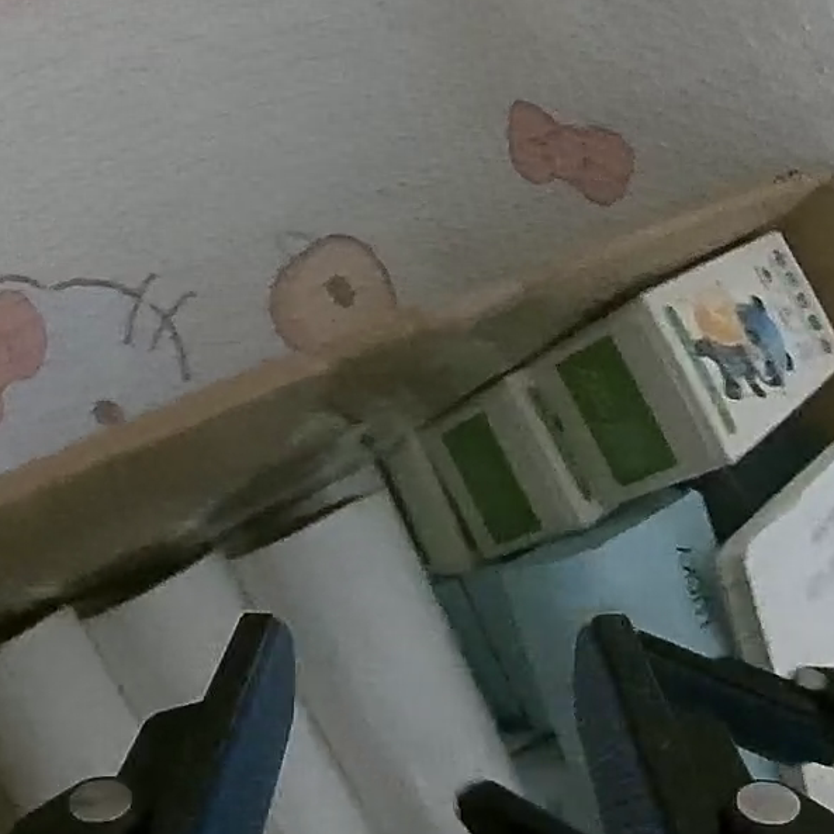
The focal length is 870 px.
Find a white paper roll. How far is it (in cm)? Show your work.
Location: (390, 689)
Edges: (316, 721), (459, 652)
Size in the image = √((459 − 316)² + (721 − 652)²) = 159 px
Real size ≈ 4.2 cm
Depth = focal length × real size ÷ size in the image = 870 × 4.2 ÷ 159 = 23.0 cm
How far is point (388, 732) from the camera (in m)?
0.211
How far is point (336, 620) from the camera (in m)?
0.208
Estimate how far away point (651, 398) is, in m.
0.206
